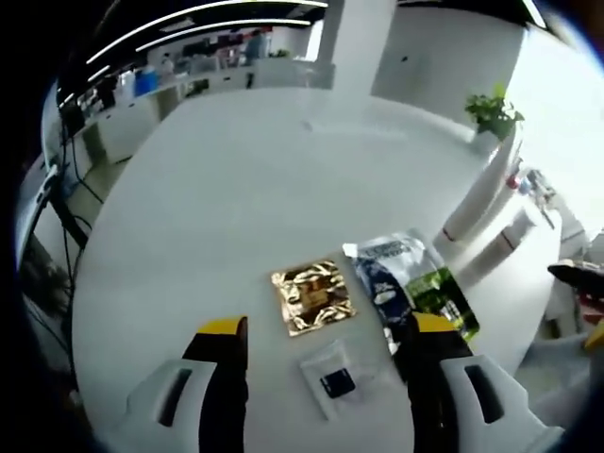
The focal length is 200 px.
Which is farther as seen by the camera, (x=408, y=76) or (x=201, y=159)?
(x=408, y=76)

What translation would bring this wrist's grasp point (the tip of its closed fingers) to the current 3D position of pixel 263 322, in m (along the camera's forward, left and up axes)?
(0.026, 0.045, -0.025)

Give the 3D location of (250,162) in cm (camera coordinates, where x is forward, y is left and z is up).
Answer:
(29.2, 11.2, 11.1)

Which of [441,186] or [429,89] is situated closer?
[441,186]

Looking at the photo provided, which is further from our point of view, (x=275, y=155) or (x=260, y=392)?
(x=275, y=155)

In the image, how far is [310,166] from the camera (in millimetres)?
303

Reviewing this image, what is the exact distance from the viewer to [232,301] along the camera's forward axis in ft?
0.51

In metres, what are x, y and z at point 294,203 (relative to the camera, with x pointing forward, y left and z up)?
(0.244, 0.032, 0.035)

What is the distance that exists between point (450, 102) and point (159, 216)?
287.0 centimetres

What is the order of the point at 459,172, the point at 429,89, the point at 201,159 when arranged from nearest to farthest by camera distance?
1. the point at 201,159
2. the point at 459,172
3. the point at 429,89

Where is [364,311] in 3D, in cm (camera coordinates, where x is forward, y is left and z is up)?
(16.7, -4.0, -7.2)

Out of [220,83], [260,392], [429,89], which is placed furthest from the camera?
[429,89]

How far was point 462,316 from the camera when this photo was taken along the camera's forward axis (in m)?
0.17

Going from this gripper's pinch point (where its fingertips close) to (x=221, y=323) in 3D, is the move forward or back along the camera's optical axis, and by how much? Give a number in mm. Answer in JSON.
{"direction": "back", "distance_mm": 36}

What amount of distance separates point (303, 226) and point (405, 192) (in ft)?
0.59

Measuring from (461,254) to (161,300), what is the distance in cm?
36.4

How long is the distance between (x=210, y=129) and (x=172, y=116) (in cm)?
30.6

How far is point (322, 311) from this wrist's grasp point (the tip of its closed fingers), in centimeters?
4.2

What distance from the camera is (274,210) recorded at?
0.23m

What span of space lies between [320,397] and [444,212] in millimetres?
309

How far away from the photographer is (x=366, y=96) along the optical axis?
2.729 feet

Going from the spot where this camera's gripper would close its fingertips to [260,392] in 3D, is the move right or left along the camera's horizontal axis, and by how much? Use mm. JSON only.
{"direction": "left", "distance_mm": 44}

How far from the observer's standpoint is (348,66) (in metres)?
1.86

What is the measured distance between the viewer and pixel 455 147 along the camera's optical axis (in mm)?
574

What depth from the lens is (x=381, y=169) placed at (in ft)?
1.09

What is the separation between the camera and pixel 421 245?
0.23m

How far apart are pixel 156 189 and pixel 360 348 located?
0.35 m
